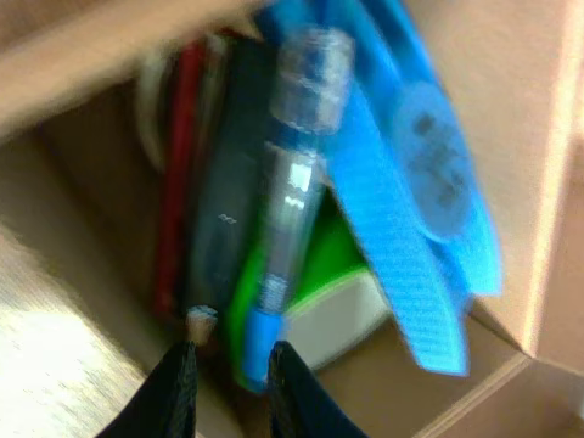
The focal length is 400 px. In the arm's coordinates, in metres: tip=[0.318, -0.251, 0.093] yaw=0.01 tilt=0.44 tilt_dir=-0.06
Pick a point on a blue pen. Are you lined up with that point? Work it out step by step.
Blue pen: at (316, 52)
Going straight down, the gripper lands at: (178, 264)
Gap right in the picture ≈ 0.034 m
Gap up in the picture ≈ 0.066 m
Picture right, in the arm's axes = (cos(yaw), sin(yaw)) = (cos(0.01), sin(0.01)) = (1.000, 0.010)
Picture up, in the arm's axes = (-sin(yaw), cos(yaw)) = (-0.010, 1.000)
Move = gap right × picture right + gap up × picture up = 0.034 × (1.000, 0.010) + 0.066 × (-0.010, 1.000) = (0.033, 0.066) m
Target = tip + move = (0.318, -0.251) + (0.033, 0.066) = (0.351, -0.185) m
Distance to move = √(0.033² + 0.066²) = 0.074 m
Lined up (within 0.02 m)? 0.074 ≥ 0.02, so no
